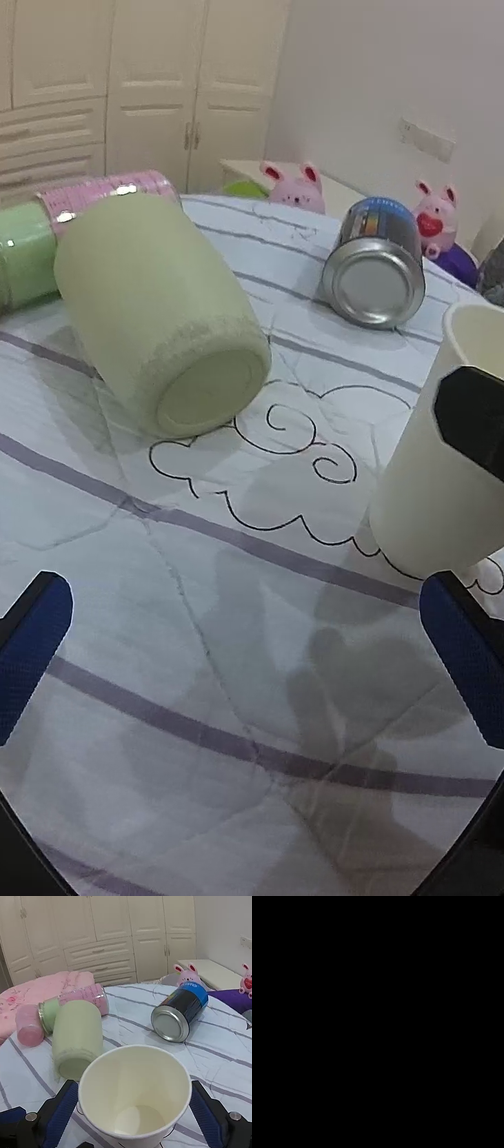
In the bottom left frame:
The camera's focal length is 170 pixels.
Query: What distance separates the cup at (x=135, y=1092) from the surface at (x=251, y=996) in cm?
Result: 75.8
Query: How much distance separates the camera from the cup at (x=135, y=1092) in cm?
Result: 14.6
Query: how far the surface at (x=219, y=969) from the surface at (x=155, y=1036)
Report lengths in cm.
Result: 141.0
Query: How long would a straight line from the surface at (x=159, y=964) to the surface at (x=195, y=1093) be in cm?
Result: 201.4
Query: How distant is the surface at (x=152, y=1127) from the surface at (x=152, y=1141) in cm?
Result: 4.5
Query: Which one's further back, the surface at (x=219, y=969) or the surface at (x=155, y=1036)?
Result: surface at (x=219, y=969)
